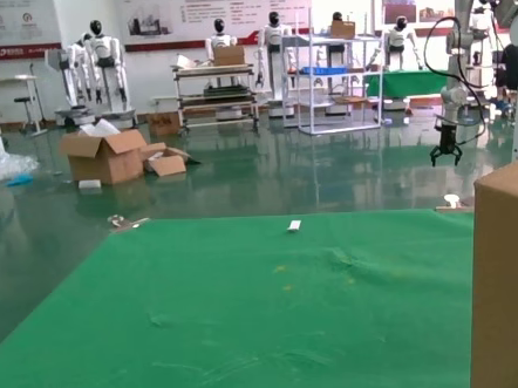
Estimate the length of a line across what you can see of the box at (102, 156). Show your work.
Physical span ≈ 37.8 cm
Edge pixels: (102, 138), (104, 183)
Apparent span = √((104 - 102)² + (183 - 138)²) = 45 px
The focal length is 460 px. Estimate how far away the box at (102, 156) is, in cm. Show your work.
Depth = focal length · physical span / apparent span = 460 · 37.8 / 45 = 386.4 cm
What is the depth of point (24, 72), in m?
5.870
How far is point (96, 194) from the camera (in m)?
3.744
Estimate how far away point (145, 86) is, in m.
6.119
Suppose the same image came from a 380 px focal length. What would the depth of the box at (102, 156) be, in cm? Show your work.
Depth = focal length · physical span / apparent span = 380 · 37.8 / 45 = 319.2 cm
